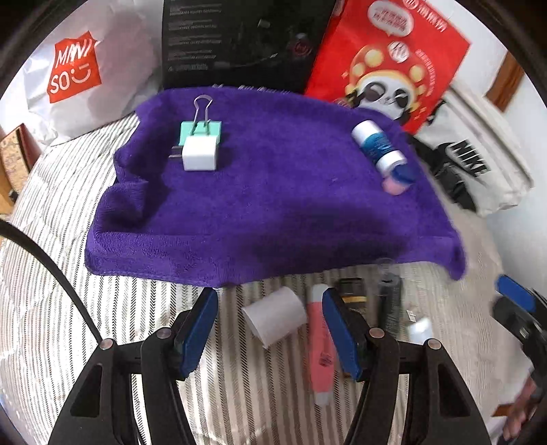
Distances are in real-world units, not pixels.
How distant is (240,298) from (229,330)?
0.077 ft

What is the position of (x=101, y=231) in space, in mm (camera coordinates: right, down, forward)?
(-107, -4, 102)

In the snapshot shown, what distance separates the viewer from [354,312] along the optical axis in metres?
0.09

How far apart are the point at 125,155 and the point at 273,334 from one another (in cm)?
17.2

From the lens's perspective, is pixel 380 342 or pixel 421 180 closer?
pixel 380 342

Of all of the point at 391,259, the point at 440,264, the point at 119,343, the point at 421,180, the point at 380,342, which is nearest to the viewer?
the point at 380,342

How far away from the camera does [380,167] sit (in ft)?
0.72

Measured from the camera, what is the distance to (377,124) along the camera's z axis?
0.806 ft

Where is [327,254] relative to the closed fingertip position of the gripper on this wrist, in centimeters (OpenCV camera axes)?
(3.8, -2.4, 0.3)

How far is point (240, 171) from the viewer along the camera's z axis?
0.19 meters

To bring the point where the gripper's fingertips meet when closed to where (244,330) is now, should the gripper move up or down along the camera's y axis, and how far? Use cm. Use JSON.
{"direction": "down", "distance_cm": 2.8}

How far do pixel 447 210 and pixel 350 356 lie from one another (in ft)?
1.08

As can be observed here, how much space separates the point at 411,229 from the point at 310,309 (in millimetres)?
158

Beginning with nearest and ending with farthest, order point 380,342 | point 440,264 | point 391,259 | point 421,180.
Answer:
point 380,342 < point 391,259 < point 440,264 < point 421,180

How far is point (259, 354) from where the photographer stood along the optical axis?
0.12 meters

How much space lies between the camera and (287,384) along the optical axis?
0.382 ft

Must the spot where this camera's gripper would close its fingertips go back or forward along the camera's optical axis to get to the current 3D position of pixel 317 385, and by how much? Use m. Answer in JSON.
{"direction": "back", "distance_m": 0.020}

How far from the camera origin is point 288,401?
0.11 m

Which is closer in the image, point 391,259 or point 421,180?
point 391,259

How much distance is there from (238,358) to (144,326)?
0.07 meters

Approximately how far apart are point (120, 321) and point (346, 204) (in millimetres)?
217

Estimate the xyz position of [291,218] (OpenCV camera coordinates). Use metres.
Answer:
(0.017, -0.015, 0.171)

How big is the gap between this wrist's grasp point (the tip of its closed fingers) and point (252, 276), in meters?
0.02

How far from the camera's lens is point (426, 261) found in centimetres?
18.6

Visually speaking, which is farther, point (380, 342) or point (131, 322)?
point (131, 322)

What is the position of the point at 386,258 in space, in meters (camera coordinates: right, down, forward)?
(0.101, 0.018, 0.161)

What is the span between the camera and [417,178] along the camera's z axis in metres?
0.22
